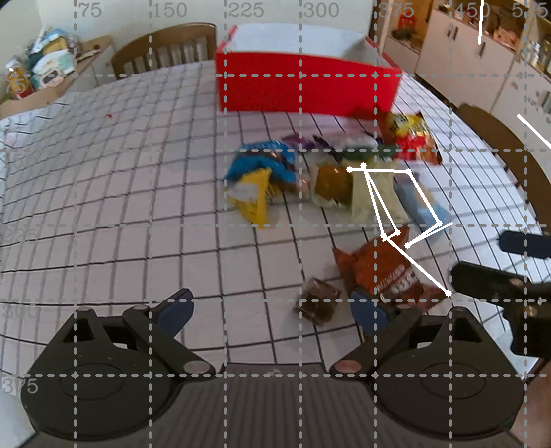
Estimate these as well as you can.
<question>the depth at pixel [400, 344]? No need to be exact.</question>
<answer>7 cm.</answer>
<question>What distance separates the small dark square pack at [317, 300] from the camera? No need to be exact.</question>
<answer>19 cm.</answer>
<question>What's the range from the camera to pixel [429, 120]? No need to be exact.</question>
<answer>41 cm.</answer>
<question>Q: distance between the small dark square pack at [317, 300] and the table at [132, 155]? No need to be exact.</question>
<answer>32 cm.</answer>
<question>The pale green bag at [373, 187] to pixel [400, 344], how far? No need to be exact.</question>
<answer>20 cm.</answer>
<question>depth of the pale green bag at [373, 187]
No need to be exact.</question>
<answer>25 cm.</answer>
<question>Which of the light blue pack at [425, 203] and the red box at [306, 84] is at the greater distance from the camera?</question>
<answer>The red box.</answer>
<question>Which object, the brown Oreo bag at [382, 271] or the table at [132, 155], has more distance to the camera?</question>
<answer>The table.</answer>
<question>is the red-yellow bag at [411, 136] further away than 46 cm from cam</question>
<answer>No.</answer>
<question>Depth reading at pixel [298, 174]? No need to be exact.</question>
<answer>30 cm.</answer>
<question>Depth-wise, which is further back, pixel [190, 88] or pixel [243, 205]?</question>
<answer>Pixel [190, 88].</answer>
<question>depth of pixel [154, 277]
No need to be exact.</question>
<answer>23 cm.</answer>
